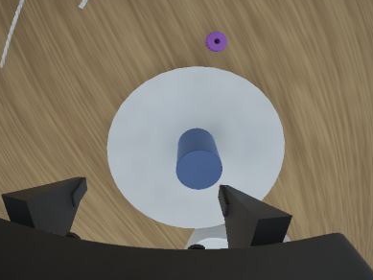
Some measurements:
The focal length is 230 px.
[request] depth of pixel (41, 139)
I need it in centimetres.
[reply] around 30.1 centimetres
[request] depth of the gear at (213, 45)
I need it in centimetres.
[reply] around 23.6 centimetres
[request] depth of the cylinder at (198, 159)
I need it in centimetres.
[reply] around 23.0 centimetres
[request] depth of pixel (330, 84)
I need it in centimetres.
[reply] around 27.2 centimetres
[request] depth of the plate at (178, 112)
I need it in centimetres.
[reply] around 28.2 centimetres
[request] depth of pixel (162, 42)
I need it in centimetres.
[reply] around 25.4 centimetres
